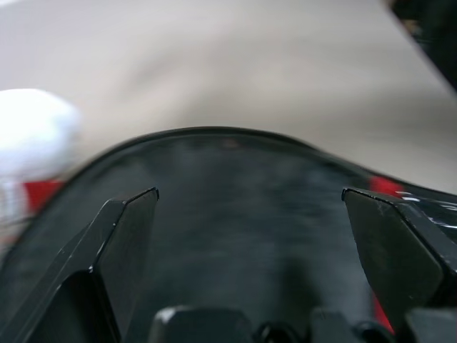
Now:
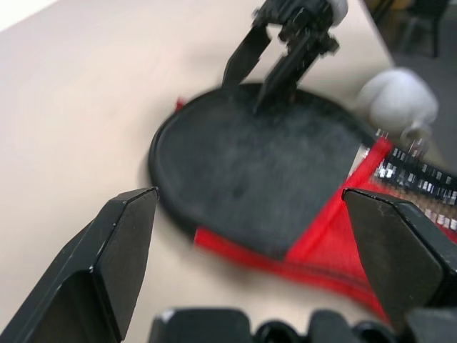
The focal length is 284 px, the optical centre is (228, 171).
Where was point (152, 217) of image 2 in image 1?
on the gripper
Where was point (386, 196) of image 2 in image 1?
on the gripper
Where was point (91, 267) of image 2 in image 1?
on the gripper
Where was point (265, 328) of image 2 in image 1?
on the gripper
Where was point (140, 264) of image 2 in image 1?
on the gripper
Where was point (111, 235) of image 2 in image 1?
on the gripper
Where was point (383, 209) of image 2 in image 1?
on the gripper
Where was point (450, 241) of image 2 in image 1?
on the gripper
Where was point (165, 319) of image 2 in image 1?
on the gripper
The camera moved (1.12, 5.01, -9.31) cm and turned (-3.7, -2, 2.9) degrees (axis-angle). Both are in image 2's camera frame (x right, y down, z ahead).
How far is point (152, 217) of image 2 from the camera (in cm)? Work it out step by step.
Same point in image 1: it moves with the camera, so can't triangulate
Depth by eye ≈ 10.1 cm
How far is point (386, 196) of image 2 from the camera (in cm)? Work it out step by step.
Same point in image 1: it moves with the camera, so can't triangulate
Depth by eye ≈ 8.6 cm
